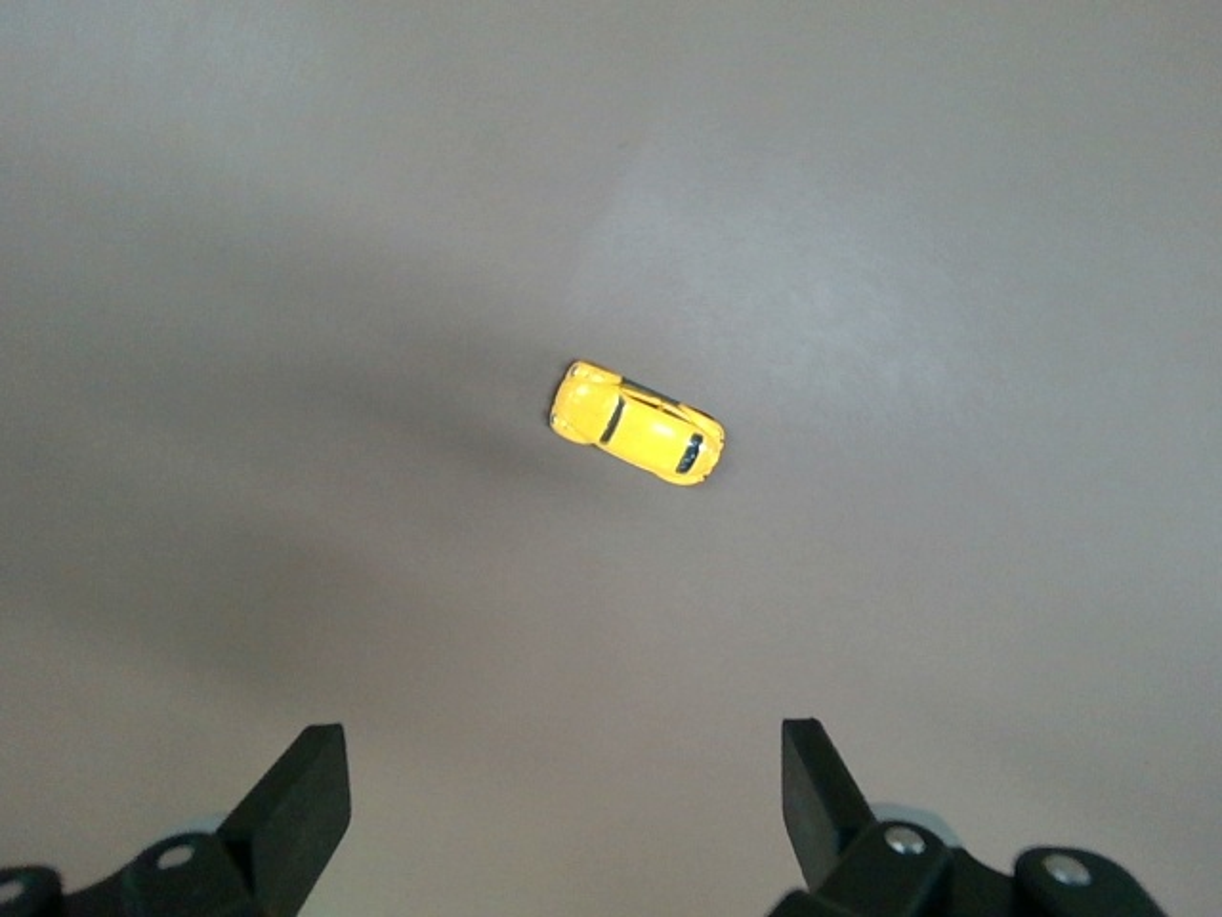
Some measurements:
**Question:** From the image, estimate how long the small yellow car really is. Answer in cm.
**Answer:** about 10.3 centimeters

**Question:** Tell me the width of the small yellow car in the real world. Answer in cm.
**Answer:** about 4.4 centimeters

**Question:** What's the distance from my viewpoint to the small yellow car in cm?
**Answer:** about 42.2 centimeters

